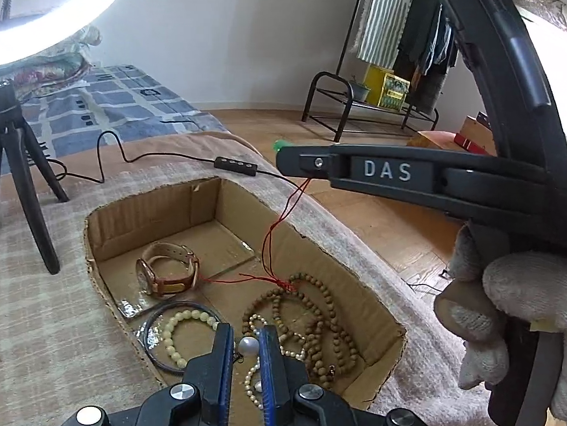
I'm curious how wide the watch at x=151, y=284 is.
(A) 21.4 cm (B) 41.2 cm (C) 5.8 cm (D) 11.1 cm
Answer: C
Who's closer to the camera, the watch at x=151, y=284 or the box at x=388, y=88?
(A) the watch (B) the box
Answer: A
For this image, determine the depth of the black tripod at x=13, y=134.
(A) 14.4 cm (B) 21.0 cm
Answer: B
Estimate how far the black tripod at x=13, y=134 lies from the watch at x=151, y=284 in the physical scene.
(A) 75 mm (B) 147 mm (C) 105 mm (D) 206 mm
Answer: D
